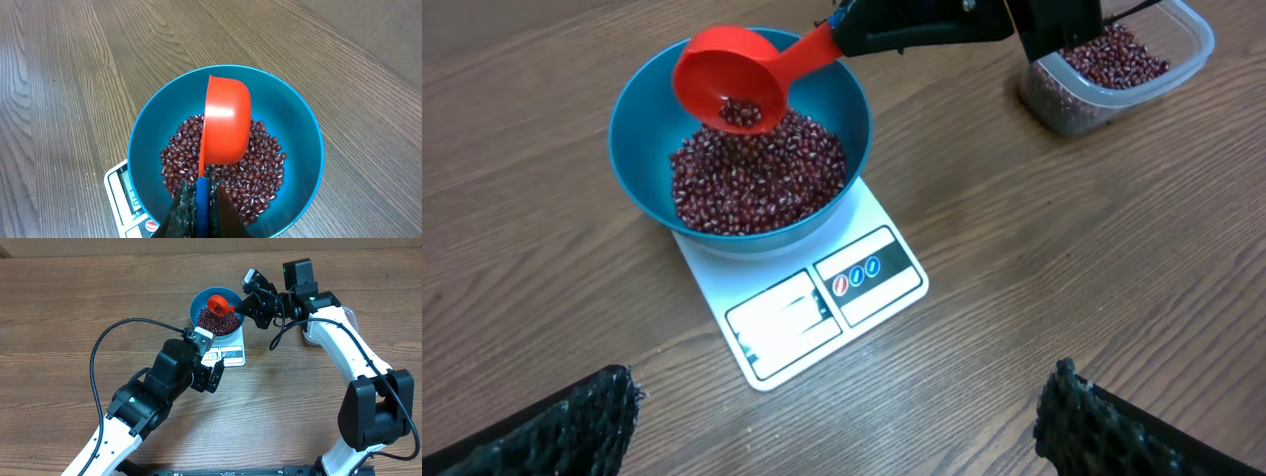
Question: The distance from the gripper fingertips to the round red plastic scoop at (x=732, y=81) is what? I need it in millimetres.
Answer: 199 millimetres

